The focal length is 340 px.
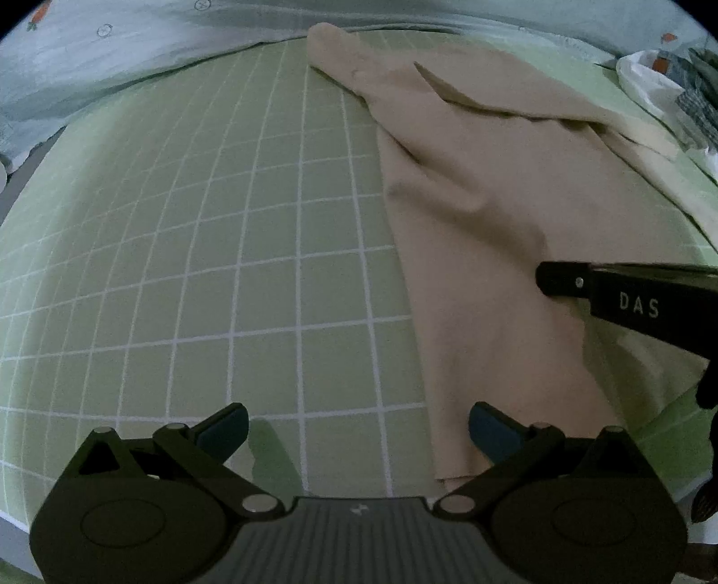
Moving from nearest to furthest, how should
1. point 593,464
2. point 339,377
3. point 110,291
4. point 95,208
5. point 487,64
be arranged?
point 593,464
point 339,377
point 110,291
point 95,208
point 487,64

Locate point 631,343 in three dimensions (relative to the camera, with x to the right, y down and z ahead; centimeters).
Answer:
(16.5, 1.4, 15.4)

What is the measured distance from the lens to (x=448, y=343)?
16.1 centimetres

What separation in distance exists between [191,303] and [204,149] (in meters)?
0.17

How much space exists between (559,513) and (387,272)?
0.15 meters

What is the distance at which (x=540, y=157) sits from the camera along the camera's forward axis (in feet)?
0.74

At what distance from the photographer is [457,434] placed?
5.57 inches

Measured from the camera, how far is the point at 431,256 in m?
0.18

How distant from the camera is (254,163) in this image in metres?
0.23

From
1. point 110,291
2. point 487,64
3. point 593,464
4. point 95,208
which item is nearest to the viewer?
point 593,464

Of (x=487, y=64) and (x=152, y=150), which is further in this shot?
(x=487, y=64)

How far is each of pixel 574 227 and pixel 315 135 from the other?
0.700 feet

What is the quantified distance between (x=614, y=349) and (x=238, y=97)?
416 millimetres

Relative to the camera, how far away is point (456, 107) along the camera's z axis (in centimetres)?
25.6

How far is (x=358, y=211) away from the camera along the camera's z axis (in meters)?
0.20

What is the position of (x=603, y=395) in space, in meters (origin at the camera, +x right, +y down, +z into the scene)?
(0.132, 0.041, 0.143)

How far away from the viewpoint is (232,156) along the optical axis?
0.797ft

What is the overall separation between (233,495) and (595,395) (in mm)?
175

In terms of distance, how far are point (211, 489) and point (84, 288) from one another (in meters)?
0.23

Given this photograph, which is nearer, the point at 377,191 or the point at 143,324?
the point at 143,324

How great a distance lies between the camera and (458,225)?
0.637 ft

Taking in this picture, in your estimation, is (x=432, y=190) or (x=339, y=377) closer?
(x=339, y=377)

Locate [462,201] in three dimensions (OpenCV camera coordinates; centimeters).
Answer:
(6.8, -7.8, 20.4)
